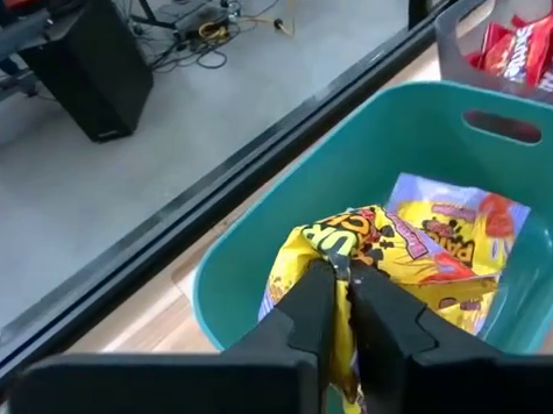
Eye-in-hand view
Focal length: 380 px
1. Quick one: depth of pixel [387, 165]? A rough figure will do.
0.3m.
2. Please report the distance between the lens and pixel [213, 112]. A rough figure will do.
2.0m.
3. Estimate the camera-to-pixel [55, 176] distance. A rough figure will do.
2.1m.
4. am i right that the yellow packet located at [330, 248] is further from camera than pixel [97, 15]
No.
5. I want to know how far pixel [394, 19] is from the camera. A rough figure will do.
2.2m.
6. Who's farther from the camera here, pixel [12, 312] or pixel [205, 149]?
Pixel [205, 149].
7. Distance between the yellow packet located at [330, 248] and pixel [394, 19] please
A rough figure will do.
2.5m.
